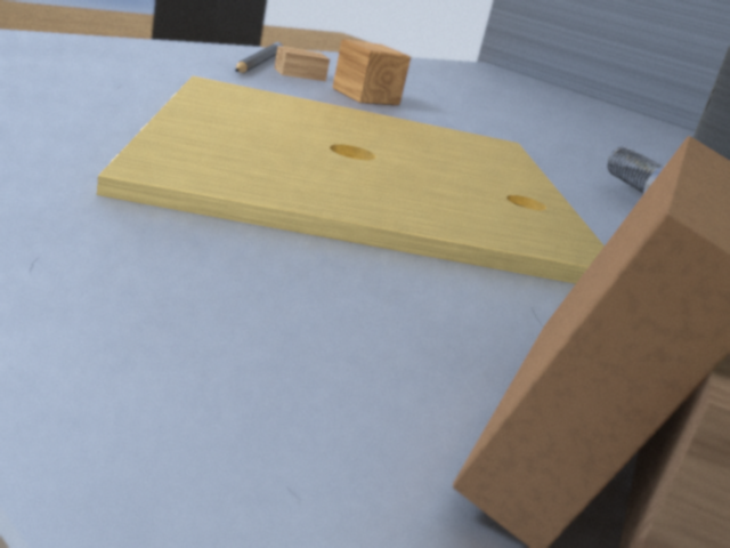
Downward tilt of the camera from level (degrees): 24
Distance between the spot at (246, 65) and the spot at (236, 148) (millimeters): 221
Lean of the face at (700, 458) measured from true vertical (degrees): 0
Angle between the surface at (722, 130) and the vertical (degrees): 0
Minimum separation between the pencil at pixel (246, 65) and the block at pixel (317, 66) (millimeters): 9
